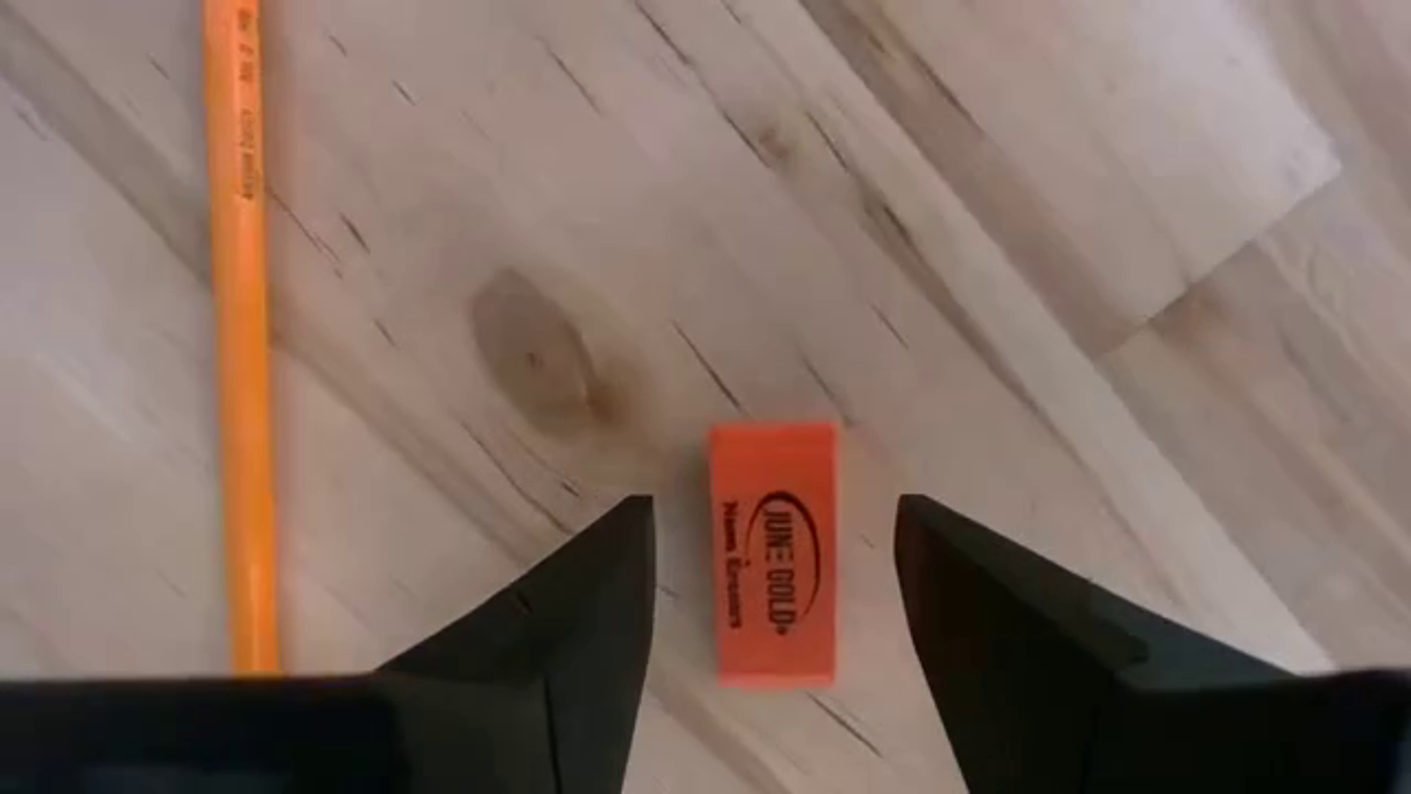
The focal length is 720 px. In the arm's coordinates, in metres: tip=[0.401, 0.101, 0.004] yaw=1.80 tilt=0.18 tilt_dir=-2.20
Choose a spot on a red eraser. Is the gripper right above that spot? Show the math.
Red eraser: at (777, 550)
Where the gripper would land: (787, 521)
Offset right in the picture ≈ -0.001 m
Offset up in the picture ≈ -0.004 m
Picture right, in the arm's axes = (cos(yaw), sin(yaw)) = (cos(1.80), sin(1.80)) = (-0.227, 0.974)
Picture up, in the arm's axes = (-sin(yaw), cos(yaw)) = (-0.974, -0.227)
Move = offset right · picture right + offset up · picture up = -0.001 · (-0.227, 0.974) + (-0.004) · (-0.974, -0.227) = (0.004, 0.000) m
Goal = tip + move = (0.401, 0.101) + (0.004, 0.000) = (0.405, 0.101) m
Distance to move = √(0.004² + 0.000²) = 0.004 m
Lined up (within 0.02 m)? 0.004 < 0.02, so yes
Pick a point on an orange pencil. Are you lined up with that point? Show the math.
Orange pencil: at (245, 331)
Where the gripper would land: (787, 521)
Offset right in the picture ≈ -0.085 m
Offset up in the picture ≈ 0.027 m
Picture right, in the arm's axes = (cos(yaw), sin(yaw)) = (cos(1.80), sin(1.80)) = (-0.227, 0.974)
Picture up, in the arm's axes = (-sin(yaw), cos(yaw)) = (-0.974, -0.227)
Move = offset right · picture right + offset up · picture up = -0.085 · (-0.227, 0.974) + 0.027 · (-0.974, -0.227) = (-0.007, -0.089) m
Goal = tip + move = (0.401, 0.101) + (-0.007, -0.089) = (0.394, 0.012) m
Distance to move = √((-0.007)² + (-0.089)²) = 0.089 m
Lined up (within 0.02 m)? 0.089 ≥ 0.02, so no
